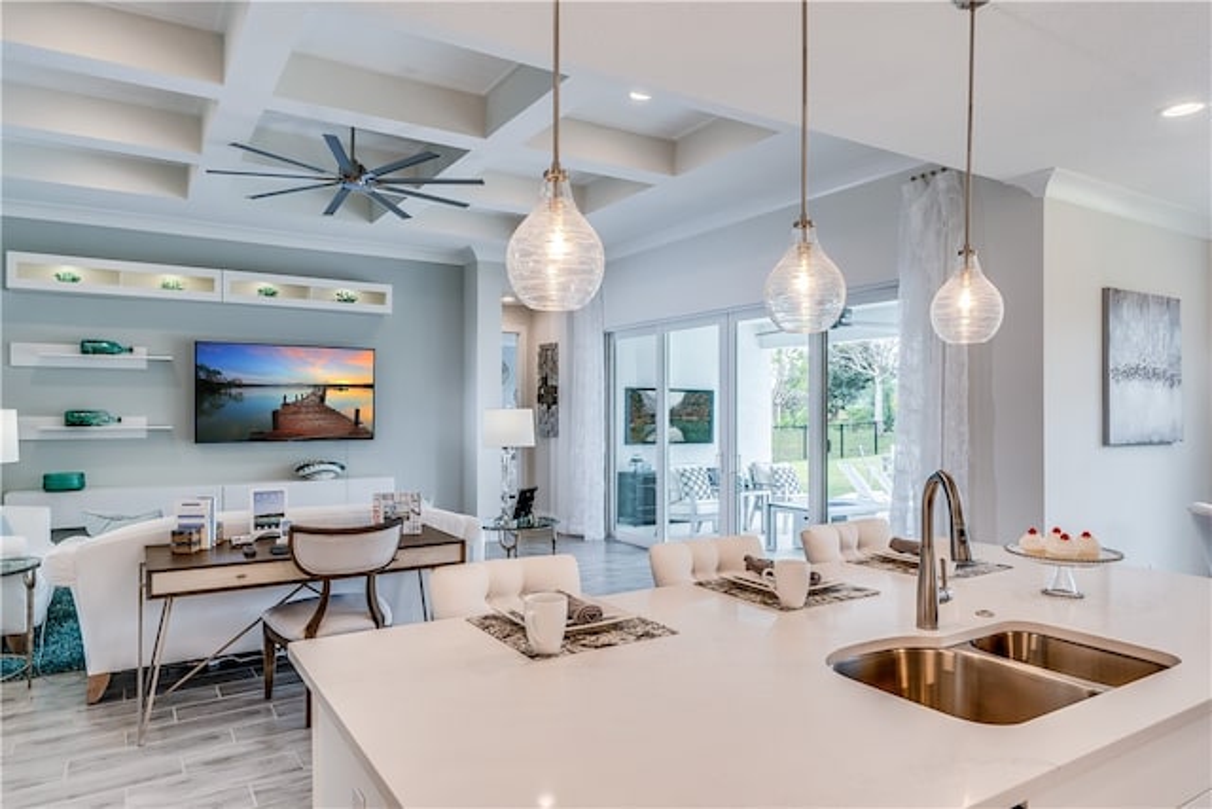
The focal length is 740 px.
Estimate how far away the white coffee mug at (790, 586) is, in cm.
194.8
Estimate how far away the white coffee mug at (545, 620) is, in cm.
156.3
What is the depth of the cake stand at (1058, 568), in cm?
216.2
